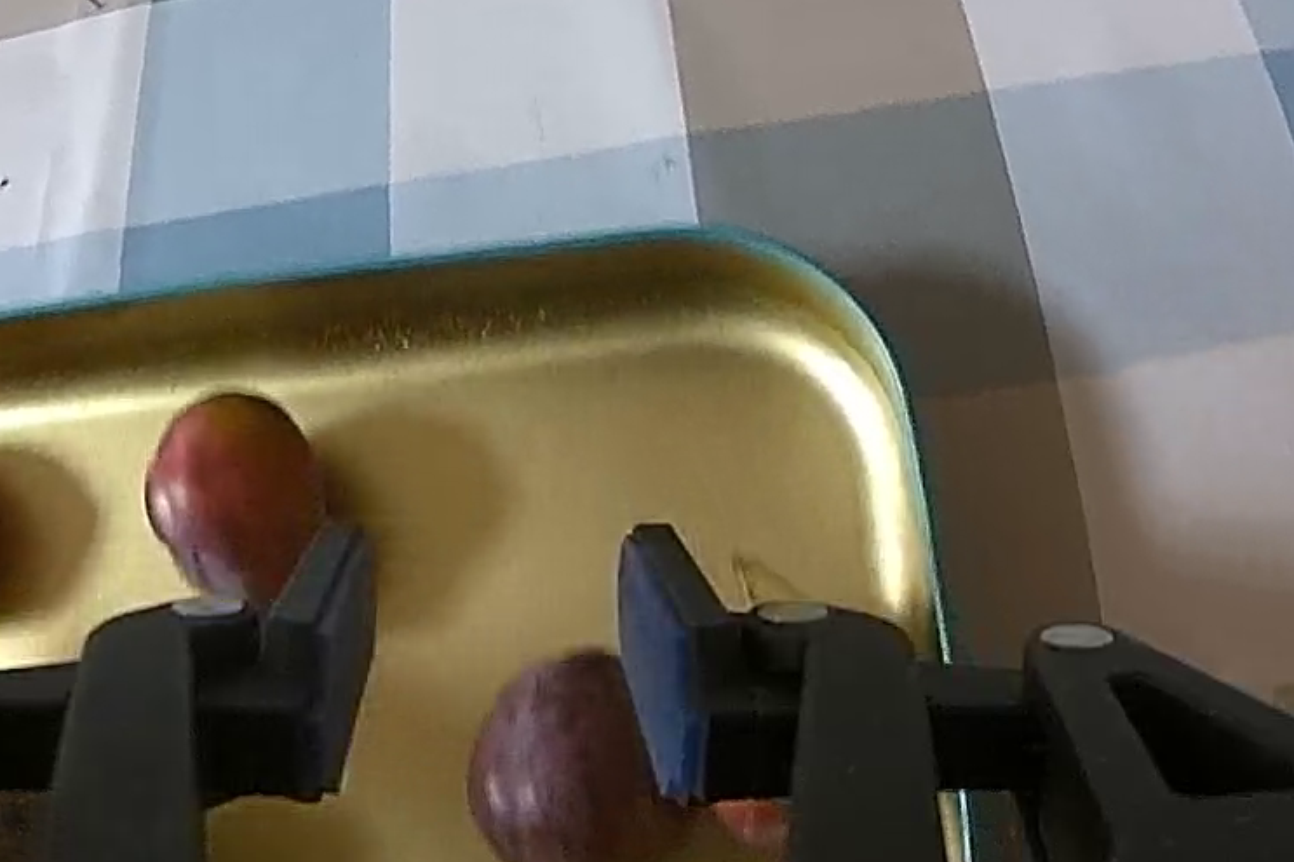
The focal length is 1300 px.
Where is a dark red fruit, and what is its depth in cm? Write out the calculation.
Position in the image: (237, 505)
Endpoints: (183, 576), (282, 410)
Apparent span = √((282 - 183)² + (576 - 410)²) = 193 px
Real span ≈ 3.4 cm
Distance = focal length × real span / apparent span = 1300 × 3.4 / 193 = 22.9 cm
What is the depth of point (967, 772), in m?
0.087
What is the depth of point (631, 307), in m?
0.240
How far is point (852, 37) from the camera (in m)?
0.268
